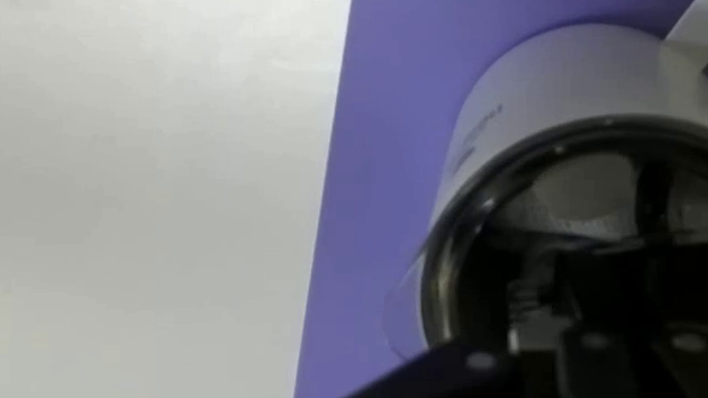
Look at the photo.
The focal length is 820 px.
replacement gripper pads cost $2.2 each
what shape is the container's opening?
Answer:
round
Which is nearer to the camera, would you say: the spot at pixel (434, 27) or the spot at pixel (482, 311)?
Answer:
The spot at pixel (482, 311)
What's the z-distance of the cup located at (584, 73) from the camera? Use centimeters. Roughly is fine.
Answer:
18 centimetres
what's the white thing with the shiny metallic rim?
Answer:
a cup or similar container
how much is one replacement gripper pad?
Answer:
$2.2
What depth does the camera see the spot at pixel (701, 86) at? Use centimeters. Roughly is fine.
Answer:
18 centimetres
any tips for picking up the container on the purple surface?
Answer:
grip it gently by the rim or wall and keep it upright
